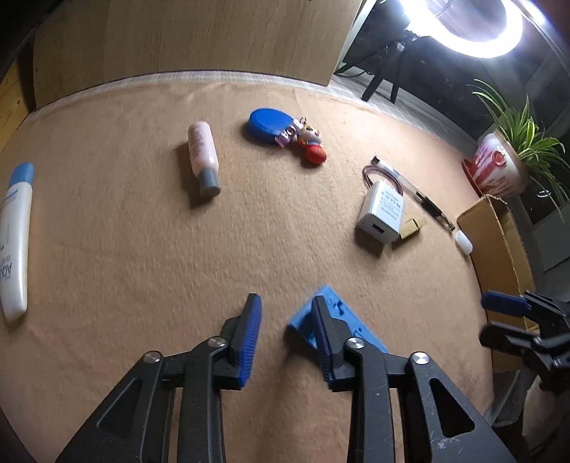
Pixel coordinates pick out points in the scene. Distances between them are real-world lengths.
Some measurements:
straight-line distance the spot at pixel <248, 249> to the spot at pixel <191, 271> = 1.6 inches
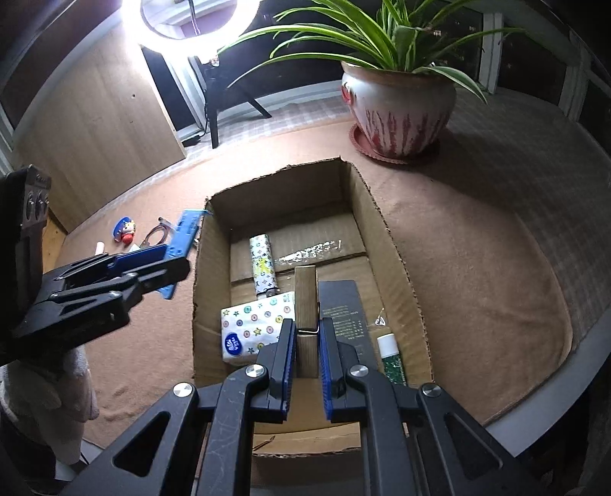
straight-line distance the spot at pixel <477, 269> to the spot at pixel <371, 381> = 8.8 inches
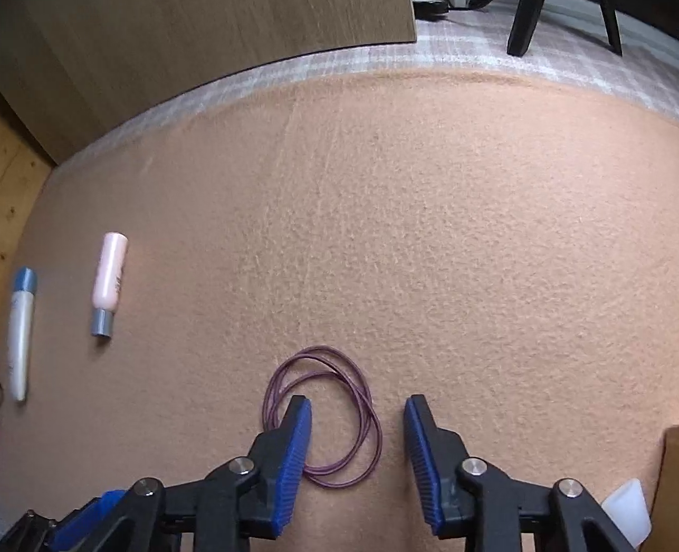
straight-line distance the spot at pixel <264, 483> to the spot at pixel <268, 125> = 8.3 inches
